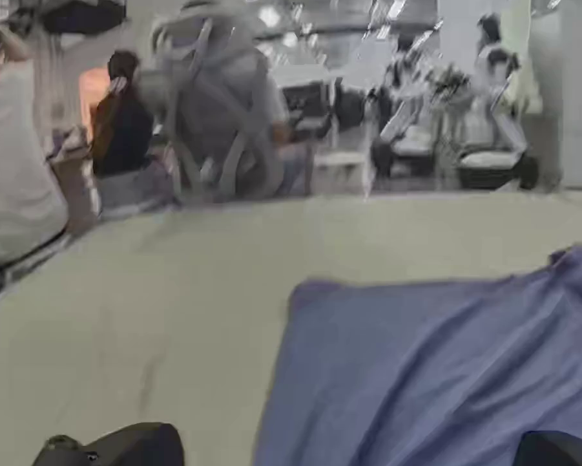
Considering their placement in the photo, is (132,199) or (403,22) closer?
(132,199)

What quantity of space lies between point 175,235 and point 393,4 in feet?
24.712

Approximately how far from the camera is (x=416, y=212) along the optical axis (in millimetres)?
939

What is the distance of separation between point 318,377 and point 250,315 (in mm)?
182

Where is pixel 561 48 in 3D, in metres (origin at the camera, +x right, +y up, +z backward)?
(2.205, 1.658, -2.305)

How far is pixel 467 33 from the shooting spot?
482.1cm

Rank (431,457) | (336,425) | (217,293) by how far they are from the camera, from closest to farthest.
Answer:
1. (431,457)
2. (336,425)
3. (217,293)

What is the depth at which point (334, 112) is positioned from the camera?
729.3cm

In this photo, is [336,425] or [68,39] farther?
[68,39]

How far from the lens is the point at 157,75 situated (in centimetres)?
113.9

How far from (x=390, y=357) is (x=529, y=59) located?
155.72 inches

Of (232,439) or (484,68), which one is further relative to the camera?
(484,68)

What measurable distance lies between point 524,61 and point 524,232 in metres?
3.404

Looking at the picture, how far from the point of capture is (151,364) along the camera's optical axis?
0.448 meters

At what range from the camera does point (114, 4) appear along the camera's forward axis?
5587 mm

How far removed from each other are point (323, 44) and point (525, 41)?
4855 millimetres

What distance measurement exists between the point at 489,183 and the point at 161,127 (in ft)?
8.270

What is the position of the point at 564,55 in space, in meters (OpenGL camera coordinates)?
(2.197, 1.567, -2.280)

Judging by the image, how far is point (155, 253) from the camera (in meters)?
0.874

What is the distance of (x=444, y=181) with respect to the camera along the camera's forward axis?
3.351 meters

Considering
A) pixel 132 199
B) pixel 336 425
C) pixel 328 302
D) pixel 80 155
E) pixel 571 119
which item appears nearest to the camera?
pixel 336 425

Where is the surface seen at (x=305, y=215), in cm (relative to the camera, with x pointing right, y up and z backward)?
(4.0, 4.8, -100.3)

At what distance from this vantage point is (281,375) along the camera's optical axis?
398mm
